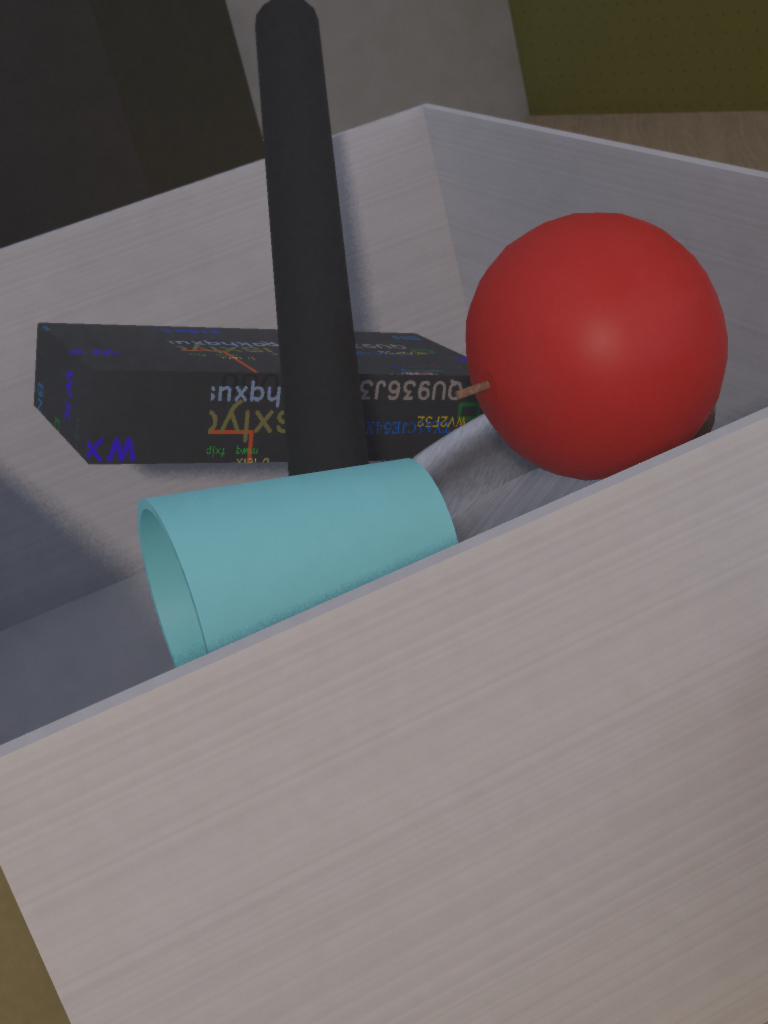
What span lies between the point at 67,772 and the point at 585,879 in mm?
133

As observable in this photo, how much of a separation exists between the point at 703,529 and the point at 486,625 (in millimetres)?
56

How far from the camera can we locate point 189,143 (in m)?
1.97

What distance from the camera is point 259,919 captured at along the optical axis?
1.042 feet

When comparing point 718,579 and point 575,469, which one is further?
point 575,469

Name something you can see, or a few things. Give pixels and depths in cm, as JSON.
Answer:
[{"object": "cup", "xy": [281, 547], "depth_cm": 39.8}]

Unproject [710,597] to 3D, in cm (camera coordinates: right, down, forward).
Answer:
(7.5, 2.0, 34.1)

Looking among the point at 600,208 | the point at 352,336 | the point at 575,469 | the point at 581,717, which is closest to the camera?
the point at 581,717

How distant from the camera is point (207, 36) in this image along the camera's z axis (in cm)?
213.4

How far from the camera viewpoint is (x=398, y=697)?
0.31m

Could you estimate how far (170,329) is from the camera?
2.038 feet

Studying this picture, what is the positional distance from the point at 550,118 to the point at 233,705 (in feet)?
14.83

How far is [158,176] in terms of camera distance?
5.980 feet

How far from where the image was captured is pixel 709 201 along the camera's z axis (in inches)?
20.35

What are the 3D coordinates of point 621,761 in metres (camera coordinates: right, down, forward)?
(0.055, 0.058, 0.346)

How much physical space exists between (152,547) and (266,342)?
19.8 cm

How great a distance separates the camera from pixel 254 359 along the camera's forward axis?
1.907 ft

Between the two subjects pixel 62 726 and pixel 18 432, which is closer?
pixel 62 726
